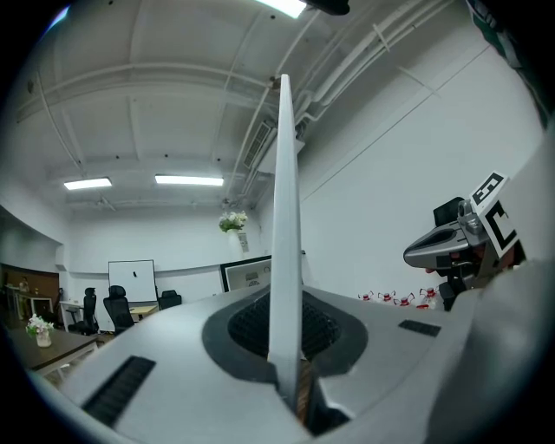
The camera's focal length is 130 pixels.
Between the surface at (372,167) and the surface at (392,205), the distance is 1.8 feet.
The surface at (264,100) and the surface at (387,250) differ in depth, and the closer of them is the surface at (387,250).
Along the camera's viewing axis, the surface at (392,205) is 4.0 feet out.
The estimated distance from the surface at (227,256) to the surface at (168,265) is 4.8 feet.
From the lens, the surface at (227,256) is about 10.5 feet away.
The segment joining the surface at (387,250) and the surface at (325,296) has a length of 5.6 feet.
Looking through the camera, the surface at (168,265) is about 7.8 feet away.
